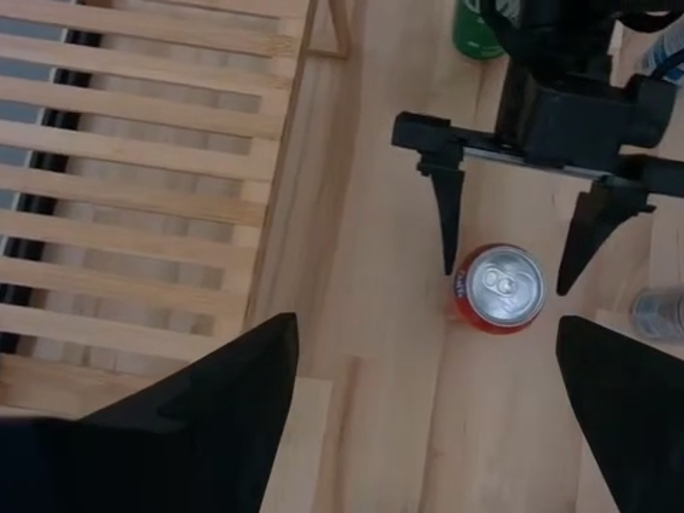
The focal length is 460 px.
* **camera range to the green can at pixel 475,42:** 43.2 centimetres.
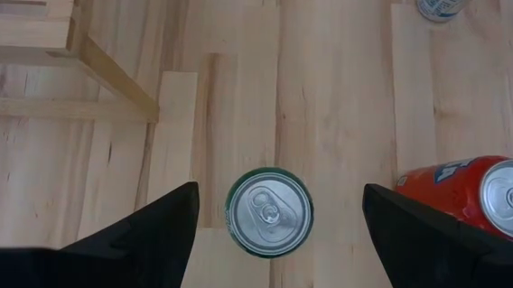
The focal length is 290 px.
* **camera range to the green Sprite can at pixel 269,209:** 19.6 centimetres.
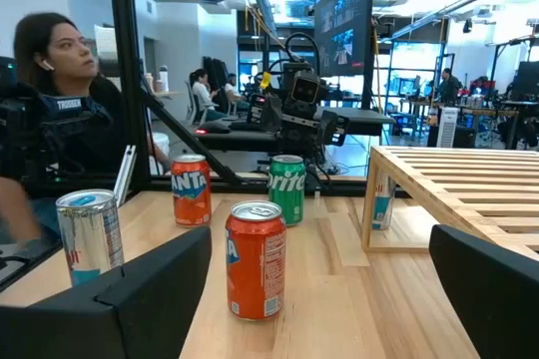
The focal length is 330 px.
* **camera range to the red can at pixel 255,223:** 32.2 centimetres.
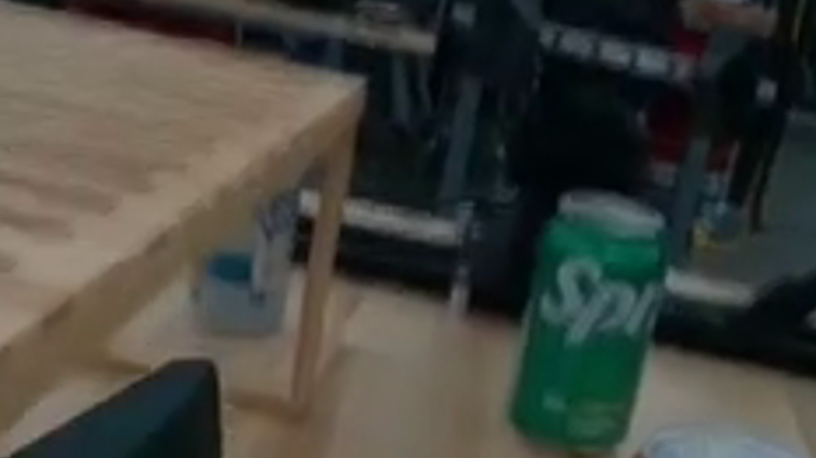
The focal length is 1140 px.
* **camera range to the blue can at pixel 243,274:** 64.4 centimetres.
